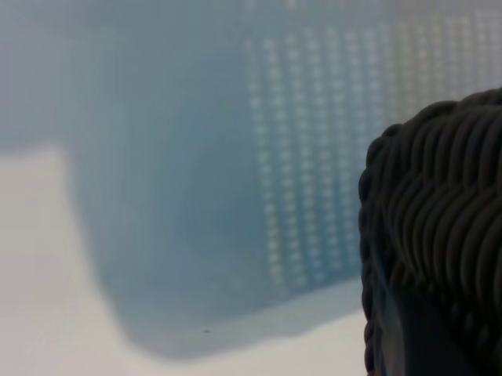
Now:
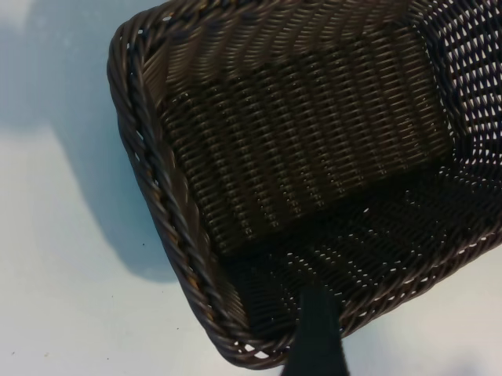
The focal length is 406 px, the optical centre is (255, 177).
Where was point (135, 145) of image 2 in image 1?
moved
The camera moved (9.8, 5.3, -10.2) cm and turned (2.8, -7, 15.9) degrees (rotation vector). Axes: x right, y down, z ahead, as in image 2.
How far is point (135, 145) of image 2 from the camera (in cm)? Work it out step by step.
Match in image 1: it moved, so can't triangulate
Estimated depth ≈ 10.4 cm
